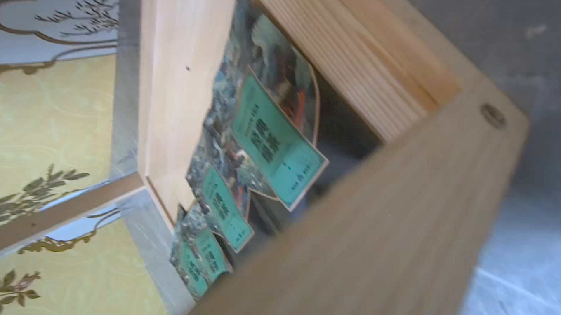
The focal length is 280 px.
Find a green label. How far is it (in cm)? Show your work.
Position in the image: (290, 162)
Endpoints: (239, 105), (309, 186)
Span in pixels = sqrt((309 - 239)**2 + (186 - 105)**2) = 107 px
Physical span ~ 5.8 cm
Depth = focal length * physical span / span in pixels = 280 * 5.8 / 107 = 15.2 cm
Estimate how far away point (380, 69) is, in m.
0.090
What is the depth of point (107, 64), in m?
0.372
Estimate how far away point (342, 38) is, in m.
0.096
